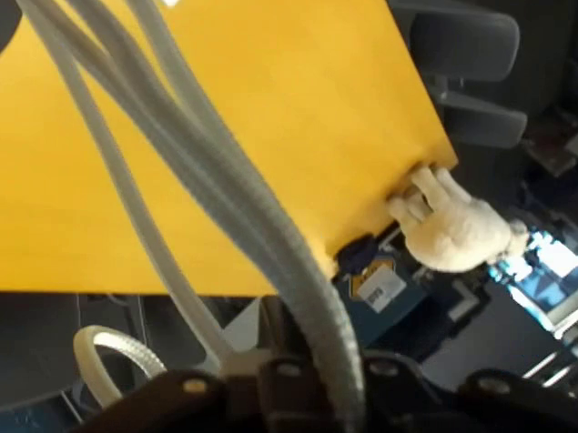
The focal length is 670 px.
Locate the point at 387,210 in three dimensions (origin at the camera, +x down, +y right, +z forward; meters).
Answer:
(-0.022, 0.423, 3.077)

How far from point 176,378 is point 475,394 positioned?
54 millimetres

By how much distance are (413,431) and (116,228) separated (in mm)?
1360

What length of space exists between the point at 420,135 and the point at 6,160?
1.722 m

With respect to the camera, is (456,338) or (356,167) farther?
(456,338)

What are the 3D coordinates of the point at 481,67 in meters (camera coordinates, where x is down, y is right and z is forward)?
(-0.409, 0.519, 1.987)

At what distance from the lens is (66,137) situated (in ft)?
3.418

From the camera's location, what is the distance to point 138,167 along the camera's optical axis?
1.241 metres

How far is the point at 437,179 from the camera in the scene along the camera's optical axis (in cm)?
274.8

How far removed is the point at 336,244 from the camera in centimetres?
293.8

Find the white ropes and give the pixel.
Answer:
(285, 249)

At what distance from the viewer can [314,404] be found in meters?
0.117

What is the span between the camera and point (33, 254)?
1.244 metres

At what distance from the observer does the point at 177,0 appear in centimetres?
98.1

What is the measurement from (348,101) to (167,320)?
88.7 cm

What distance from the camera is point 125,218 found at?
1399 millimetres

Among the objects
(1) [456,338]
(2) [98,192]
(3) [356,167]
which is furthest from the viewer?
(1) [456,338]

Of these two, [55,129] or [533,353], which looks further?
[533,353]
